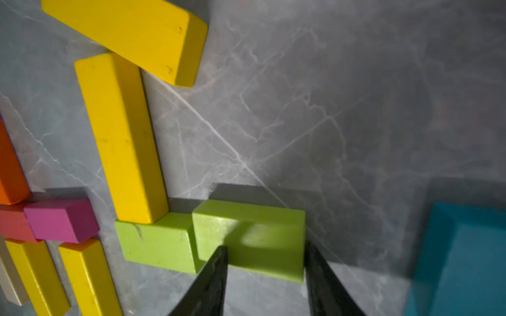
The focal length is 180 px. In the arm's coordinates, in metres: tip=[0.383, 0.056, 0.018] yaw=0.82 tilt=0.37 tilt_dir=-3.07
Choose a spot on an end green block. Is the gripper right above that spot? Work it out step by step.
End green block: pixel (246, 227)
Going straight down, the gripper lands at: (260, 255)
Gap right in the picture ≈ -0.006 m
Gap up in the picture ≈ 0.019 m
Picture right, in the arm's axes = (cos(yaw), sin(yaw)) = (cos(0.82), sin(0.82)) = (0.682, 0.731)
Picture up, in the arm's axes = (-sin(yaw), cos(yaw)) = (-0.731, 0.682)
Move = gap right · picture right + gap up · picture up = -0.006 · (0.682, 0.731) + 0.019 · (-0.731, 0.682) = (-0.018, 0.009) m
Target = tip + move = (0.383, 0.056) + (-0.018, 0.009) = (0.365, 0.065) m
Distance to move = √((-0.018)² + 0.009²) = 0.02012 m
Lined up (within 0.02 m)? 0.02012 ≥ 0.02, so no
